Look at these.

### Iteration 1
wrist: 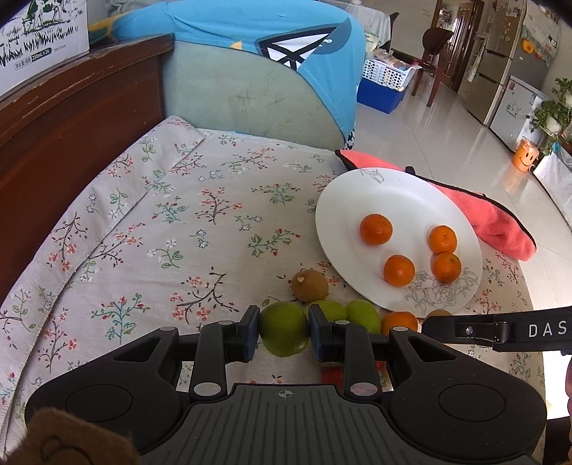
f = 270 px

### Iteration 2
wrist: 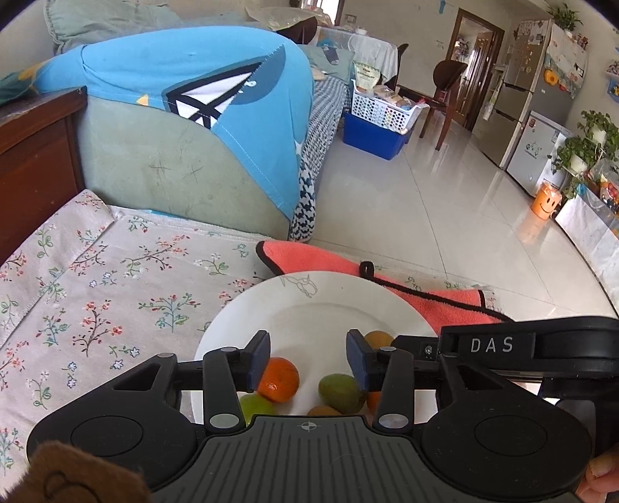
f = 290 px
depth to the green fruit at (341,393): 18.3 cm
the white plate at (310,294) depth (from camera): 25.8 cm
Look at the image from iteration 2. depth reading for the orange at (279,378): 18.4 cm
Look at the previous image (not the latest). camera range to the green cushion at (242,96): 36.8 cm
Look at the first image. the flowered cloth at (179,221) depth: 26.8 cm
